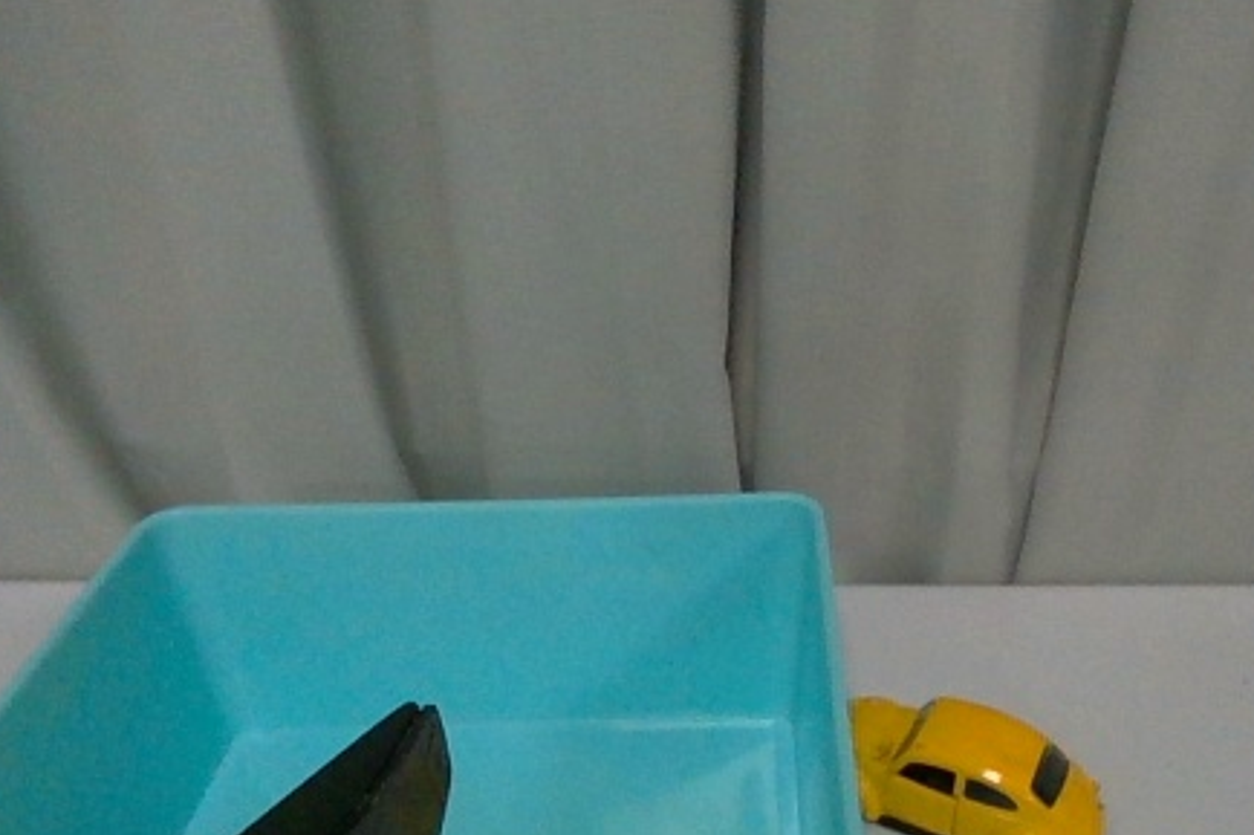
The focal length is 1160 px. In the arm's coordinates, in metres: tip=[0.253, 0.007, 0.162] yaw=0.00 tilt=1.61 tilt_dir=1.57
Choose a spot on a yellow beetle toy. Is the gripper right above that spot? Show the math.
Yellow beetle toy: at (986, 784)
Going straight down, the gripper lands: below the picture
Error right in the picture: about 0.064 m
Error up in the picture: about 0.214 m
Picture right, in the arm's axes = (cos(yaw), sin(yaw)) = (cos(0.00), sin(0.00)) = (1.000, 0.000)
Picture up, in the arm's axes = (-sin(yaw), cos(yaw)) = (0.000, 1.000)
Move = error right * picture right + error up * picture up = 0.064 * (1.000, 0.000) + 0.214 * (0.000, 1.000) = (0.064, 0.214) m
Goal = tip + move = (0.253, 0.007) + (0.064, 0.214) = (0.317, 0.221) m
Distance to move = sqrt(0.064^2 + 0.214^2) = 0.223 m
Lined up (within 0.02 m)? 0.223 >= 0.02, so no
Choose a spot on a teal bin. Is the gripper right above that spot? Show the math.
Teal bin: at (732, 657)
Going straight down, the gripper lands: below the picture
Error right in the picture: about -0.024 m
Error up in the picture: about 0.278 m
Picture right, in the arm's axes = (cos(yaw), sin(yaw)) = (cos(0.00), sin(0.00)) = (1.000, 0.000)
Picture up, in the arm's axes = (-sin(yaw), cos(yaw)) = (0.000, 1.000)
Move = error right * picture right + error up * picture up = -0.024 * (1.000, 0.000) + 0.278 * (0.000, 1.000) = (-0.024, 0.278) m
Goal = tip + move = (0.253, 0.007) + (-0.024, 0.278) = (0.229, 0.285) m
Distance to move = sqrt((-0.024)^2 + 0.278^2) = 0.279 m
Lined up (within 0.02 m)? 0.279 >= 0.02, so no
